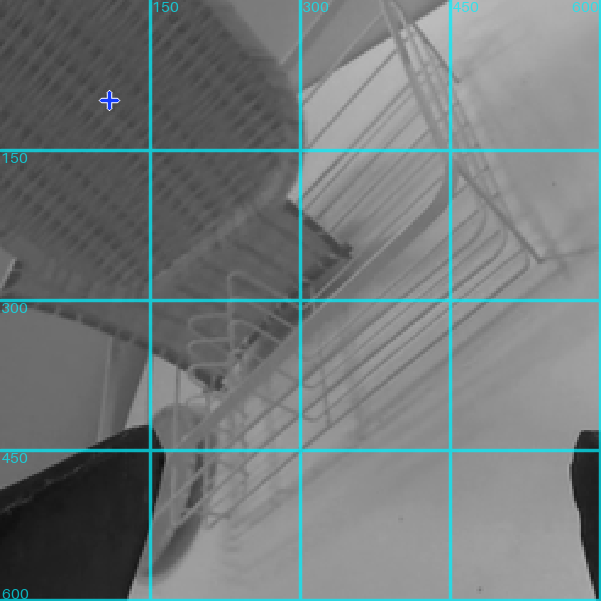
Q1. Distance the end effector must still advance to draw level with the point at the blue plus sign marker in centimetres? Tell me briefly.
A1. That'd be 27.5 cm.

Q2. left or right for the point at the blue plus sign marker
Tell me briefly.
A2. The point at the blue plus sign marker? left.

